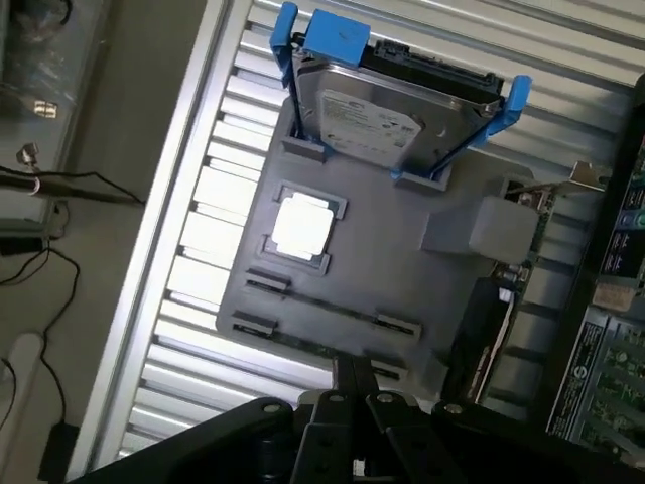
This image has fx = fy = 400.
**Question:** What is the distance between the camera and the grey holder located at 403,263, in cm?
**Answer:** It's about 32.7 cm away.

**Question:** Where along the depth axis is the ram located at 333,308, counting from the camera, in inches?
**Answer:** Depth: 12.7 in.

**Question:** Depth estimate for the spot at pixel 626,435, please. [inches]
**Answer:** About 10.6 in.

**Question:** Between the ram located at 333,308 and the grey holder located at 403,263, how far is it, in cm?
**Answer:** That's roughly 6.8 cm.

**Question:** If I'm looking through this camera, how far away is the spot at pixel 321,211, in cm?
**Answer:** 31.5 cm from the camera.

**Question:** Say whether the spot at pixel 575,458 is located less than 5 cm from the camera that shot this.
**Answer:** Nope.

